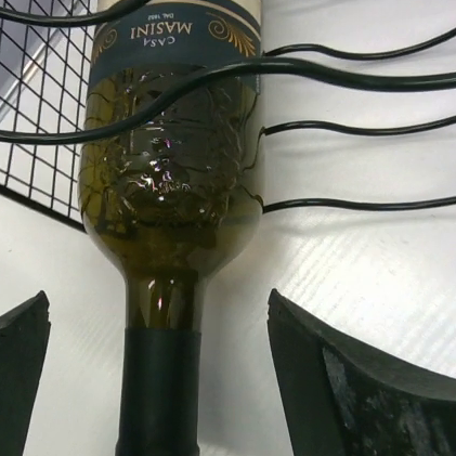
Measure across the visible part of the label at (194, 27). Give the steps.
Actual size ≈ 6.8 cm
Edge pixels: (93, 44), (260, 17)
Apparent size = √((260 - 93)² + (44 - 17)²) = 169 px
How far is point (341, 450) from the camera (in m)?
0.088
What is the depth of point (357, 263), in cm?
18.8
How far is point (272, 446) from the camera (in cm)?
18.3
